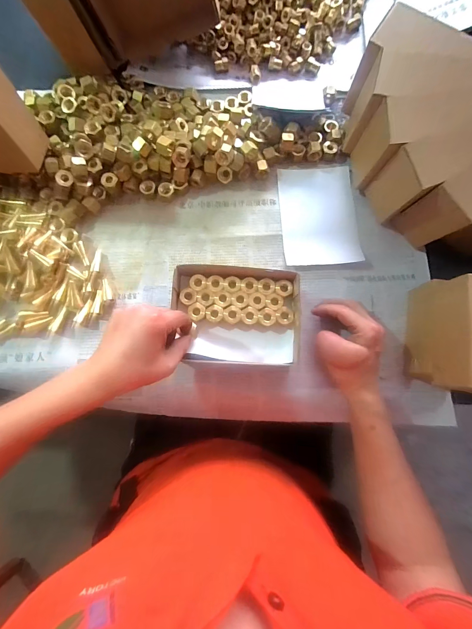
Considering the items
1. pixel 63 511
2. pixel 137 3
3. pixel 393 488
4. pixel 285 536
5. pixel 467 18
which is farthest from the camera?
pixel 63 511

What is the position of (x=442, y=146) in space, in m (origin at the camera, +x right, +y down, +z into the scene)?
(0.226, -0.183, 0.328)

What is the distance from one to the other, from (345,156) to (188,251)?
0.28 m

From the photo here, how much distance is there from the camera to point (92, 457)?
86.2 centimetres

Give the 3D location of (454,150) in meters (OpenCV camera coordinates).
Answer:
(0.240, -0.181, 0.331)

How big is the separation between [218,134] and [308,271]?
0.22 meters

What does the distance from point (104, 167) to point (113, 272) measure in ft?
0.47

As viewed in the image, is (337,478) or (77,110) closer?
(77,110)

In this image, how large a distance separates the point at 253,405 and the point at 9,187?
46.0 cm

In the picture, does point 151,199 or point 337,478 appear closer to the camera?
point 151,199

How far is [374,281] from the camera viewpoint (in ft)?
1.39

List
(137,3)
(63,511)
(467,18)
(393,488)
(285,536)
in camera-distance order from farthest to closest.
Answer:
1. (63,511)
2. (137,3)
3. (467,18)
4. (393,488)
5. (285,536)

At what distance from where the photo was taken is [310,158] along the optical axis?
17.84 inches

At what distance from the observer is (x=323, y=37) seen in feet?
1.59

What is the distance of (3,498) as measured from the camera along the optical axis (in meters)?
0.90

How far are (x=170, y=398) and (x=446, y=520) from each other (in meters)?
1.25

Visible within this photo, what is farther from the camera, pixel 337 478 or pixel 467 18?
pixel 337 478

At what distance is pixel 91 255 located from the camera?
0.43 metres

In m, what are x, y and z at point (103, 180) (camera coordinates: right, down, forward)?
(-0.183, -0.185, 0.415)

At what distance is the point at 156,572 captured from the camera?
0.713 ft

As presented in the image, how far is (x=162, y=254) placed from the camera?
0.43 meters

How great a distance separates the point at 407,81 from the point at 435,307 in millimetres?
248

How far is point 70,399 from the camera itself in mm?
280
